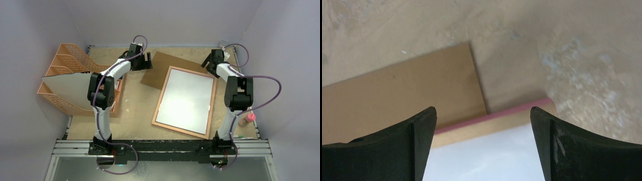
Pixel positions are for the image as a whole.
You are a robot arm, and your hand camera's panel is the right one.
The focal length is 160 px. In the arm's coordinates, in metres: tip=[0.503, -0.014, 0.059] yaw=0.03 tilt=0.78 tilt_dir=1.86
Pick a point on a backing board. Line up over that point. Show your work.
Backing board: pixel (397, 91)
Going straight down, the gripper lands at: (493, 100)
Gap right in the picture ≈ -0.127 m
Gap up in the picture ≈ 0.009 m
Picture right, in the arm's axes = (cos(yaw), sin(yaw)) = (cos(0.03), sin(0.03)) = (1.000, 0.030)
Picture up, in the arm's axes = (-sin(yaw), cos(yaw)) = (-0.030, 1.000)
Move = gap right · picture right + gap up · picture up = -0.127 · (1.000, 0.030) + 0.009 · (-0.030, 1.000) = (-0.127, 0.005) m
New position = tip + move = (0.503, -0.014) + (-0.127, 0.005) = (0.376, -0.009) m
Length of the move = √((-0.127)² + 0.005²) = 0.127 m
Lined up before the move (within 0.02 m)? 0.127 ≥ 0.02, so no
